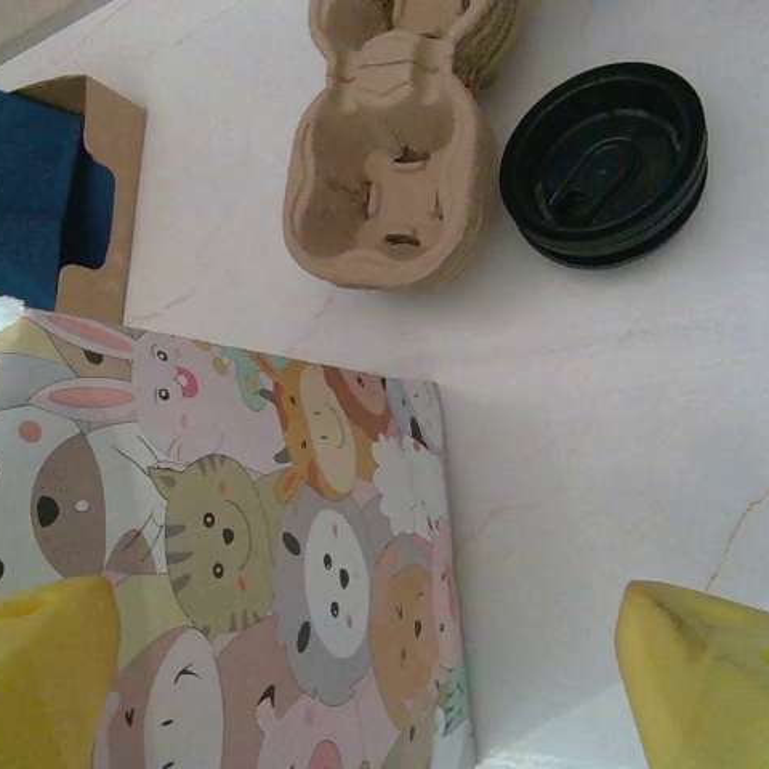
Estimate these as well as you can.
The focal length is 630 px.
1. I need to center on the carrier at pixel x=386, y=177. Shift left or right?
right
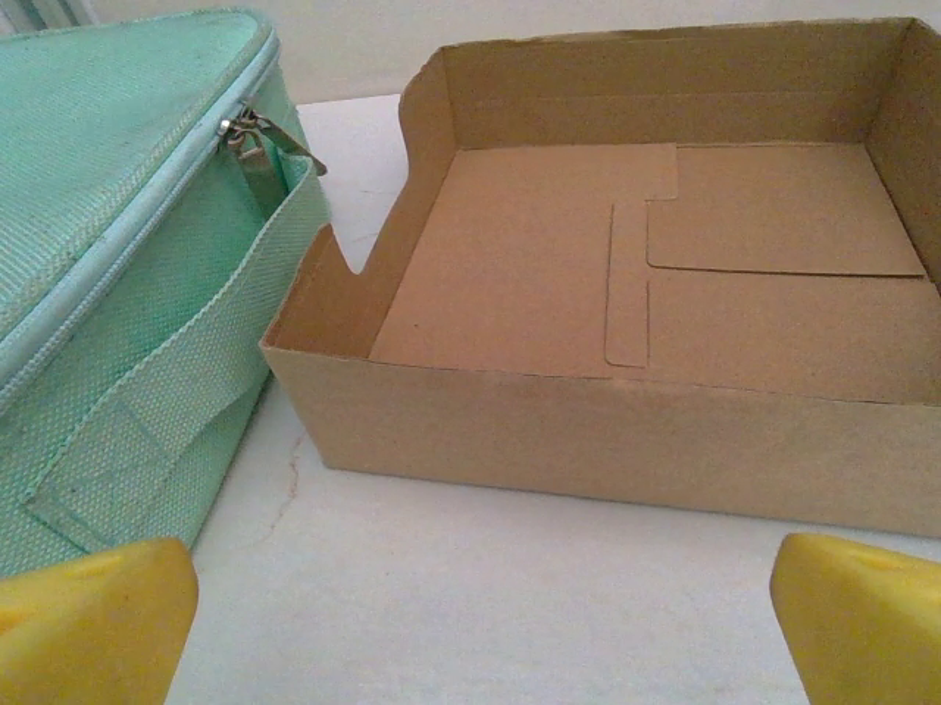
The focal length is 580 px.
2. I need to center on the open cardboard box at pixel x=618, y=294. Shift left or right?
right
